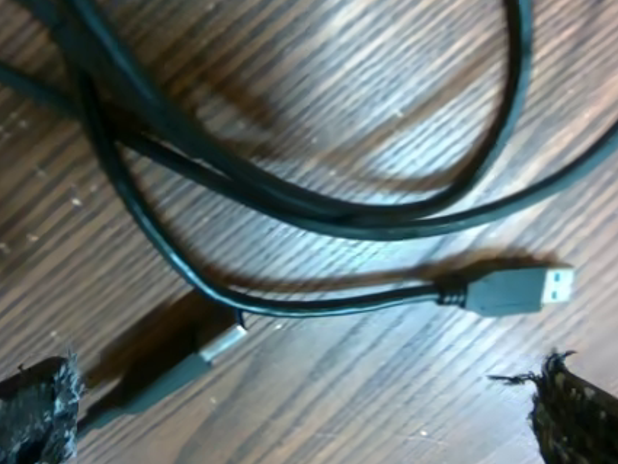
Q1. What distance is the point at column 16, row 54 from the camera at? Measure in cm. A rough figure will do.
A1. 9

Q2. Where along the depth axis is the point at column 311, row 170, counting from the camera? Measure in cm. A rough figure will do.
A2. 12

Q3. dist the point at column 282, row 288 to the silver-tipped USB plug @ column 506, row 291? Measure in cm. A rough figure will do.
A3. 7

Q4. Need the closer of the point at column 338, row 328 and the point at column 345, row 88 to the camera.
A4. point at column 345, row 88

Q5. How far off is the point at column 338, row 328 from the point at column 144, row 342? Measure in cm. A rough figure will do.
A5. 6

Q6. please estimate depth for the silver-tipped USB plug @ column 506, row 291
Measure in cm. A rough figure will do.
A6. 15

